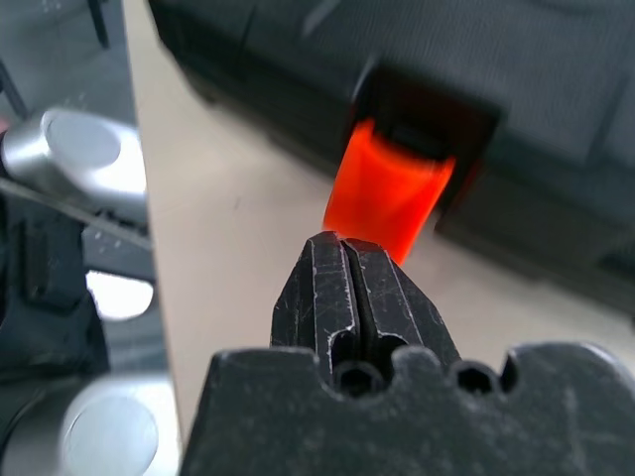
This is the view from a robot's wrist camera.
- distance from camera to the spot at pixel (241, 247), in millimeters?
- Somewhere near 159 mm.
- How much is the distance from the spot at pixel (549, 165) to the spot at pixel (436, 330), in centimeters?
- It comes to 6.1 cm.
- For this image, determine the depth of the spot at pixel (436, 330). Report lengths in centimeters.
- The depth is 6.5 cm.
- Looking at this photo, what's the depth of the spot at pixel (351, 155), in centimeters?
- Maybe 10.8 cm.
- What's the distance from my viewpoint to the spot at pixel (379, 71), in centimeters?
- I'd say 10.6 cm.
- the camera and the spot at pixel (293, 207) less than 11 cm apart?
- No.
